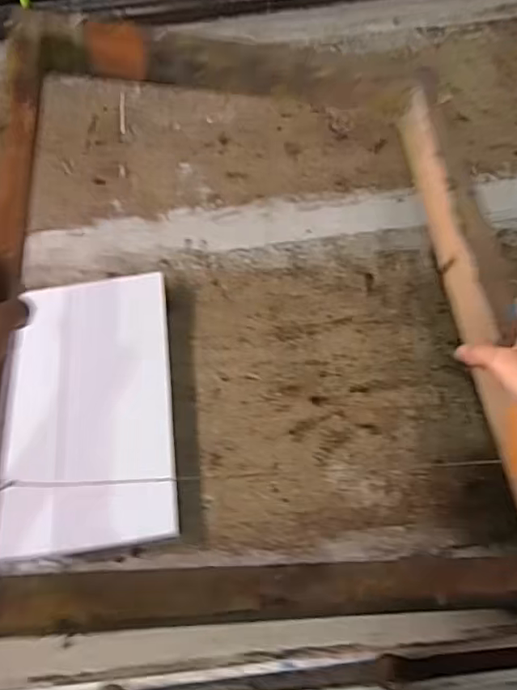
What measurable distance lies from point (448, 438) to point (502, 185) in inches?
12.89

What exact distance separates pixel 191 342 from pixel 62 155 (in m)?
0.329

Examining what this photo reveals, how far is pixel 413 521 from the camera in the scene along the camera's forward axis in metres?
0.466

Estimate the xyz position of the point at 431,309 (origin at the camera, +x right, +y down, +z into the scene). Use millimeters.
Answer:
(170, -31, 581)

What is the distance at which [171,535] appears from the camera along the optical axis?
450mm

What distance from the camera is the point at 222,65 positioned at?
0.544 m

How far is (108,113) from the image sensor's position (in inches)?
29.73

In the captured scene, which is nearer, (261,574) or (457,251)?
(261,574)

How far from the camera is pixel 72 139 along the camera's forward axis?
2.384 feet

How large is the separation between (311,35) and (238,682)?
0.810m

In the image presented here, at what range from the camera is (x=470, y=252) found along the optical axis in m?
0.478

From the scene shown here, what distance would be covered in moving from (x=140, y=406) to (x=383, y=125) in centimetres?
46.8

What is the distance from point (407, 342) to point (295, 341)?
10.8cm

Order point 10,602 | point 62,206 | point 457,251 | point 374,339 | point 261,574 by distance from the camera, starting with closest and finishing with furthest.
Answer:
point 10,602
point 261,574
point 457,251
point 374,339
point 62,206

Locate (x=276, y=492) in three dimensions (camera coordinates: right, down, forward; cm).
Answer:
(1.4, 12.8, 47.6)

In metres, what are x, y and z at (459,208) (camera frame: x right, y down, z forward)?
(0.169, -0.112, 0.504)

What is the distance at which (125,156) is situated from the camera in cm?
70.9

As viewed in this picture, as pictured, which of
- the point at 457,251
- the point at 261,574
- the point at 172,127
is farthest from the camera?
the point at 172,127

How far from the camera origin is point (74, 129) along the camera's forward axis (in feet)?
2.417

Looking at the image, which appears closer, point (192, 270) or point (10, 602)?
point (10, 602)

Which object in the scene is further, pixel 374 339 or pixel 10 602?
pixel 374 339

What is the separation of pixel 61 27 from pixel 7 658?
0.519 m

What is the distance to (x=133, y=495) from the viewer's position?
0.465 m
